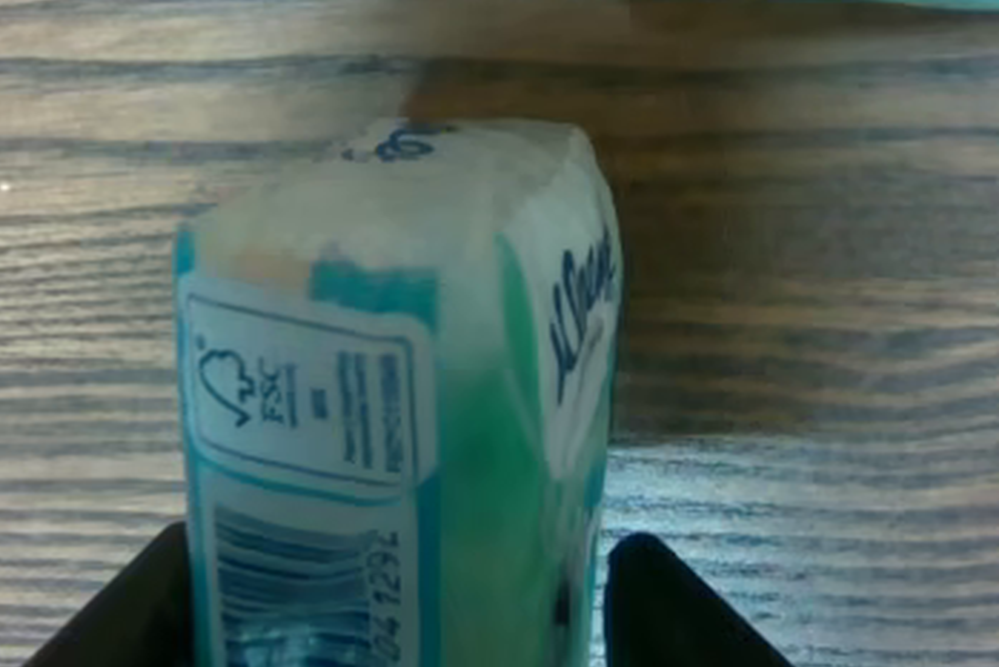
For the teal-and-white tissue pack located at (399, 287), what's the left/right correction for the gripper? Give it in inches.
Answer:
left by 0.1 inches
